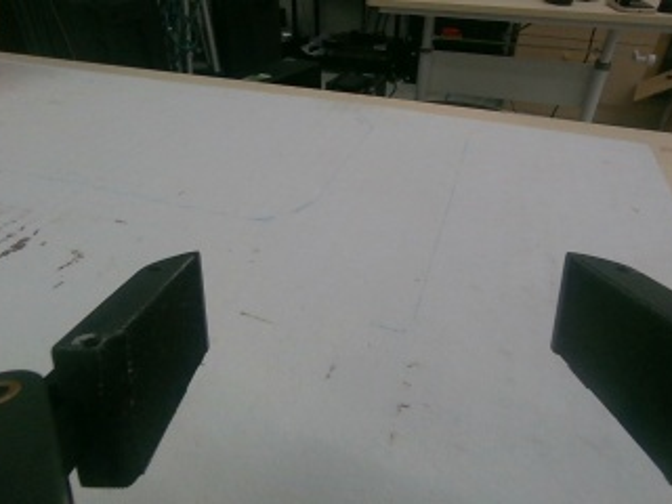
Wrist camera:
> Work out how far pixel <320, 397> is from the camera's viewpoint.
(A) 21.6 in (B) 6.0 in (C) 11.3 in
B
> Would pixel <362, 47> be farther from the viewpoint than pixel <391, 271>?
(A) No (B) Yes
B
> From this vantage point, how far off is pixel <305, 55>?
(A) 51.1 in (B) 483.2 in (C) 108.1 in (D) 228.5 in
C
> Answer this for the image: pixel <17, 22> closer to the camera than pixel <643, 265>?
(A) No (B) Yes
A
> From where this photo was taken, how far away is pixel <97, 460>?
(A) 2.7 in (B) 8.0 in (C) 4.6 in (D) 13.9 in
A
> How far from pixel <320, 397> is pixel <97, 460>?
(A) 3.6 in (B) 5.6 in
A
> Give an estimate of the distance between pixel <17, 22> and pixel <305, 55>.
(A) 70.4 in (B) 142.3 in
A
